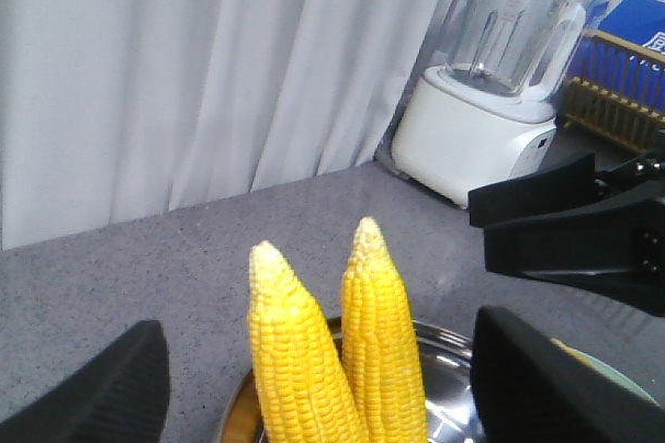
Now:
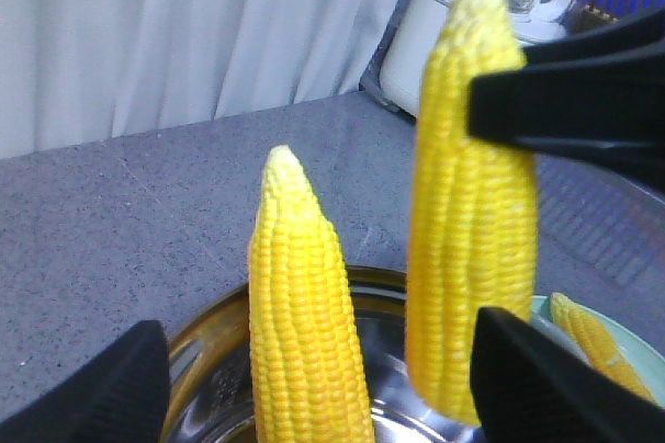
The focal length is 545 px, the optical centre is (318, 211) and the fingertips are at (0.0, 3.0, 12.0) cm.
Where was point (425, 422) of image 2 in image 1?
[435, 438]
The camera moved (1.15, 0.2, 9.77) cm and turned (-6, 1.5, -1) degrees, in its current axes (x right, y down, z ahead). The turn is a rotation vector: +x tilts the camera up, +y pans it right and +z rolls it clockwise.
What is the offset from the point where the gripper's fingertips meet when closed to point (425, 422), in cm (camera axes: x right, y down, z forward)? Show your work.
Same point in image 1: (435, 438)
Lens distortion: small
With the camera's turn undone = (435, 438) rotated by (6, -1.5, 1) degrees = (413, 374)
Shift in y = 374 - 422 = -48 px
Pixels from centre = 374 - 211 = 163 px
Depth = (focal length · move down - pixels from centre · move ahead) / shift = (545 · 0.2 - 163 · 9.77) / (-48) = (109 - 1592.51) / (-48) = -1483.51 / (-48) = 30.9 cm
Right of the camera = (x - centre x) · depth / focal length = (425 - 318) · 30.9 / 545 = 6.1 cm
Down from the camera = (y - centre y) · depth / focal length = (422 - 211) · 30.9 / 545 = 12.0 cm
From the fingertips = (right, down, depth) - fingertips = (6.1, 12.0, 30.9) - (0.0, 3.0, 12.0) = (6.1, 9.0, 18.9) cm
If I closed now, would that point be between the fingertips? no
